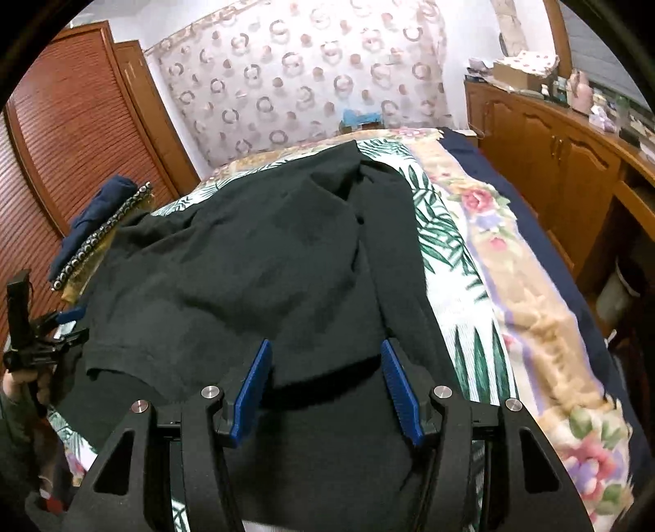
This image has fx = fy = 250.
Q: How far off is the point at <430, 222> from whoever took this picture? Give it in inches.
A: I'd say 6.9 in.
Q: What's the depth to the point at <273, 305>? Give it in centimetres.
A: Looks like 13.3 cm.
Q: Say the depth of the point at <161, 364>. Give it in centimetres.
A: Looks like 11.7 cm.
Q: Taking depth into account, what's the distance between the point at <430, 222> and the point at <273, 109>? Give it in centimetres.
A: approx 202.5 cm
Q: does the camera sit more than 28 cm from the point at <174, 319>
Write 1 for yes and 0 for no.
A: 0
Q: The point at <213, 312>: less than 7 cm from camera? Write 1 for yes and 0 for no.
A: 0
